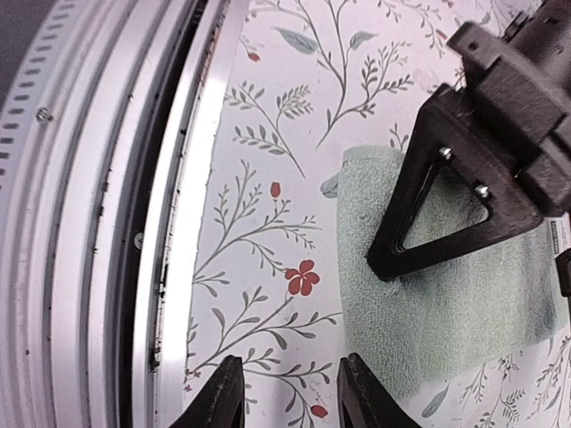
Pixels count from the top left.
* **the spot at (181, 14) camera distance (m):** 0.175
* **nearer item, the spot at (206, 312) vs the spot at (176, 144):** spot at (206, 312)
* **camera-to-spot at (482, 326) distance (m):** 0.158
